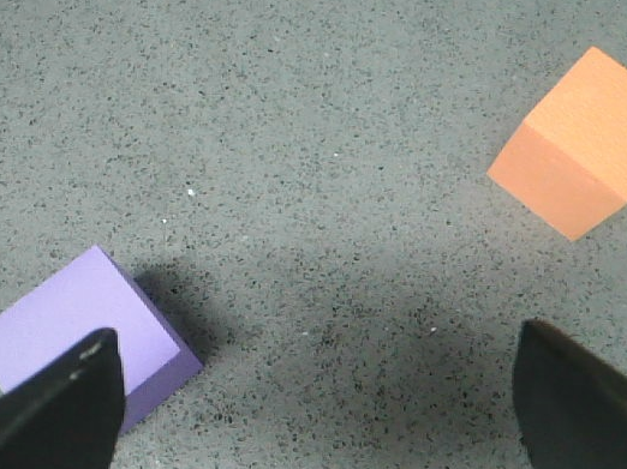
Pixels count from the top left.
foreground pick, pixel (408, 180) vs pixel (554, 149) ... pixel (554, 149)
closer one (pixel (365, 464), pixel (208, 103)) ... pixel (365, 464)
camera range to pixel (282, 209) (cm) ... 32.5
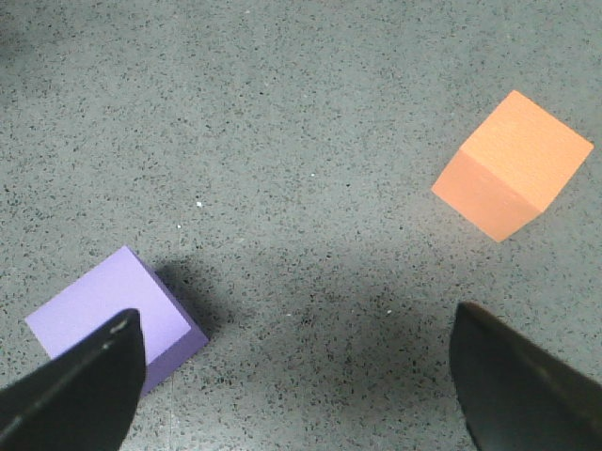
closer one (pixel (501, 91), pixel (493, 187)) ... pixel (493, 187)
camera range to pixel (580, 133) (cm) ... 35.9
